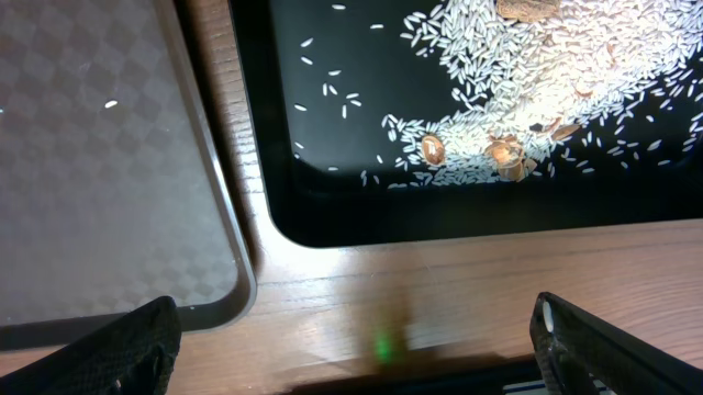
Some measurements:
I want to know how far the black tray seen at (331, 213) is from the camera. Give it in centimetres. 21.3
Which way to the black tray seen at (331, 213) from the tool tip, left or right? left
